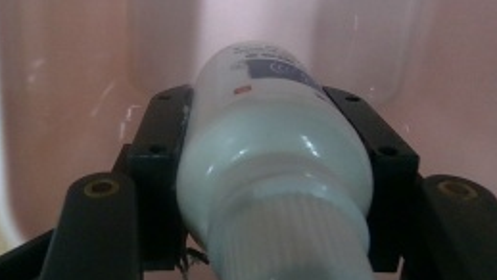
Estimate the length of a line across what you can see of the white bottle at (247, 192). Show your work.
Actual size ~ 3.4 cm
Edge pixels: (179, 198), (370, 182)
Size in the image = sqrt((370 - 179)**2 + (198 - 182)**2) = 192 px
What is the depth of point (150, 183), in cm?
7.9
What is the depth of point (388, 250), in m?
0.081
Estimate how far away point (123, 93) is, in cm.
21.3
